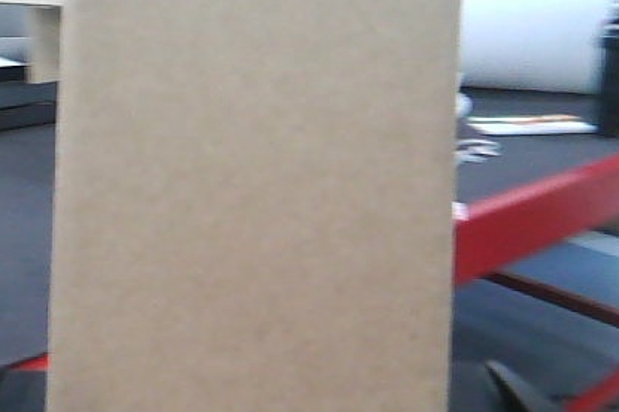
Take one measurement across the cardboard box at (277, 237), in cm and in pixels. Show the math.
True size: about 5.0 cm
Edge pixels: (54, 228), (450, 244)
Apparent size = sqrt((450 - 54)^2 + (244 - 228)^2) = 396 px
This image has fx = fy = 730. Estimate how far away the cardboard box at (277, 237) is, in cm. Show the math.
Distance = focal length * true size / apparent size = 730 * 5.0 / 396 = 9.2 cm
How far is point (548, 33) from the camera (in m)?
1.845
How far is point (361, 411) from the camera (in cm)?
9.3
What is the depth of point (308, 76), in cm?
9.3
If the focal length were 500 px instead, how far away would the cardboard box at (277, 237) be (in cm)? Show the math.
Distance = focal length * true size / apparent size = 500 * 5.0 / 396 = 6.3 cm
